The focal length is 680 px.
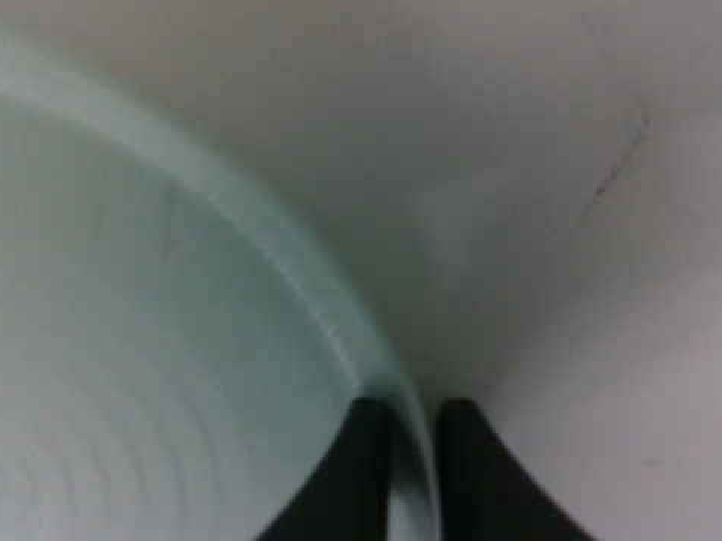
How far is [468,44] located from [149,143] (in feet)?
0.164

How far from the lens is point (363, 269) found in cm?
10.8

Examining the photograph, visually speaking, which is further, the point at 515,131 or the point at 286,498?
the point at 286,498

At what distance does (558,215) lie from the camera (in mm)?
103

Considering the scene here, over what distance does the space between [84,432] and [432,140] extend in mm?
78

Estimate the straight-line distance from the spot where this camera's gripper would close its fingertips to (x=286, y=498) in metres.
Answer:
0.023

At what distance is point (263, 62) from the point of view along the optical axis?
3.95 inches

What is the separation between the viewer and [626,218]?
0.103 meters

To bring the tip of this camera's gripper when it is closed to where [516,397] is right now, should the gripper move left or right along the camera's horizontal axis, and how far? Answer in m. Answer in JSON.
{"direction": "right", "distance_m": 0.018}

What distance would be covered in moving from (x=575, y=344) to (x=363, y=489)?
0.145 feet

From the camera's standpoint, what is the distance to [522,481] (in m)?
0.089

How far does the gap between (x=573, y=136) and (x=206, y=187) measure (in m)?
0.056

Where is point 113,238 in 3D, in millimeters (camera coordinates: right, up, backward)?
(-39, 5, -109)

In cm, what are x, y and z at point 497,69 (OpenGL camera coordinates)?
(2.0, 2.9, -9.8)

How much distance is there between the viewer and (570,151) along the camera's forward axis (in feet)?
0.330

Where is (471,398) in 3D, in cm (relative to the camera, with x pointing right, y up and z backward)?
(1.8, -2.1, -11.3)

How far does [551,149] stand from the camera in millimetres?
101

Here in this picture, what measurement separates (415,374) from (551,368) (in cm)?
2.2

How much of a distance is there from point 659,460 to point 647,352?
0.020 m

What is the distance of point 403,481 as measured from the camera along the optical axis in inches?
4.58

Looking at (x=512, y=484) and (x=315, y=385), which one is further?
(x=315, y=385)

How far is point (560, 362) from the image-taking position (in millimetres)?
110

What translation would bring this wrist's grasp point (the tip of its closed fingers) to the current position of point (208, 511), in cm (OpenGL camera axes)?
(-3.6, -1.1, -0.4)
